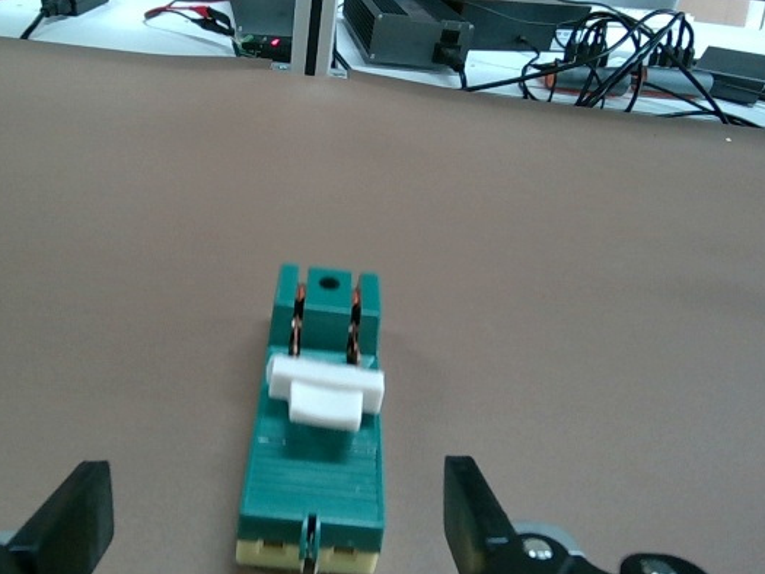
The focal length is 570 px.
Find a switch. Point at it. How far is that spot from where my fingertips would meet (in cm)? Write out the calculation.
Where the fingertips would meet: pixel (280, 470), depth: about 16.4 cm
Switch: pixel (315, 439), depth: about 17.6 cm
Forward = object depth - fingertip depth = 17.6 - 16.4 = 1.2 cm
Right of the fingertips: about 1.0 cm
Down from the fingertips: about -0.5 cm
Distance = sqrt(forward^2 + right^2 + down^2) = sqrt(1.2^2 + 1.0^2 + (-0.5)^2) = 1.6 cm
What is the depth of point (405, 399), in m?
0.23
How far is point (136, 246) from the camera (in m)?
0.30
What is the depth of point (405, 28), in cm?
63.2
